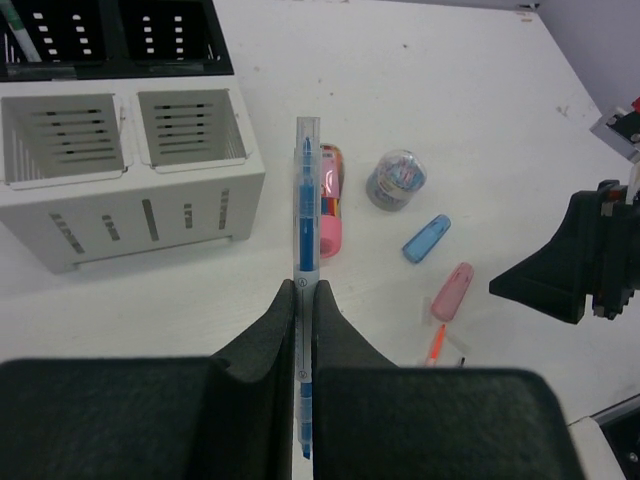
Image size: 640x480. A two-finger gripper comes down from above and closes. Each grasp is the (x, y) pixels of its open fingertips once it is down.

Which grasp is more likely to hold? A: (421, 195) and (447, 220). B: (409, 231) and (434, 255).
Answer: B

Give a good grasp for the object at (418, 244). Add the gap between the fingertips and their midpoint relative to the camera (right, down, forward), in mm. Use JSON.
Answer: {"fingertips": [[413, 225], [439, 252]], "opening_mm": 46, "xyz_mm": [126, -5, 490]}

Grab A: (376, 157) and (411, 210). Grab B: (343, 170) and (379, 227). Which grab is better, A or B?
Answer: A

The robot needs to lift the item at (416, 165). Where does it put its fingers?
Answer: [[368, 163], [419, 202]]

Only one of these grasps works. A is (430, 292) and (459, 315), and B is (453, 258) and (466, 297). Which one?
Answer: A

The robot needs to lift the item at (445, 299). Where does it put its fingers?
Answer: [[436, 278], [467, 302]]

